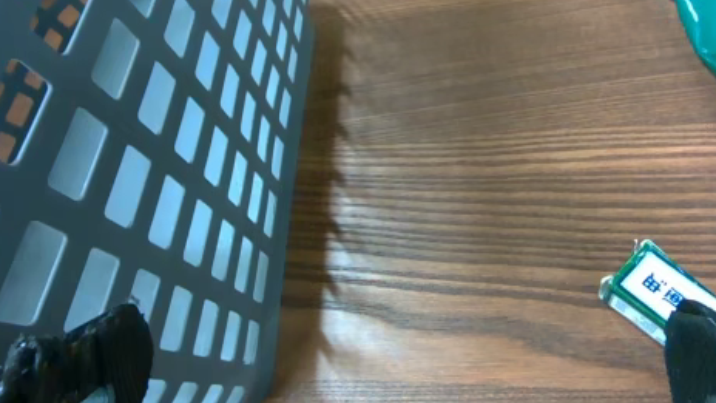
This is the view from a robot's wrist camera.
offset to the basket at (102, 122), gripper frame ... 9.8 centimeters to the left, 1.1 centimeters up, 7.6 centimeters forward.
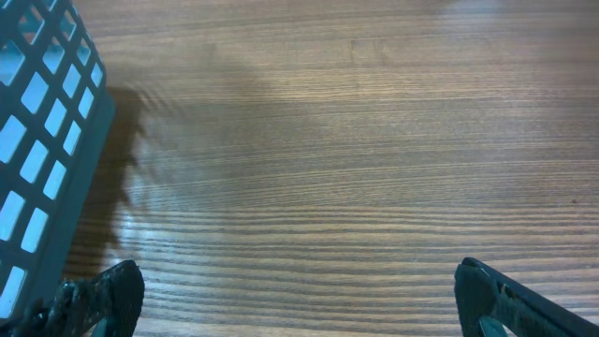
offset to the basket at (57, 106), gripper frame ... 16.8 centimeters to the left, 1.9 centimeters up, 13.5 centimeters forward.
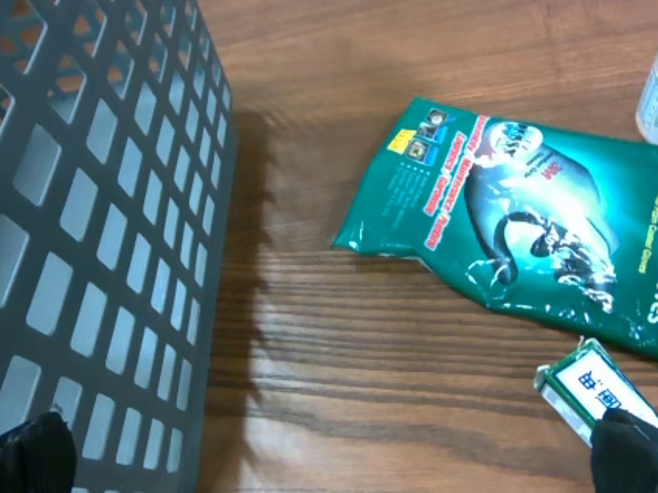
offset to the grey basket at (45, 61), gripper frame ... 9.8 centimeters to the left, 5.9 centimeters up, 11.2 centimeters forward.
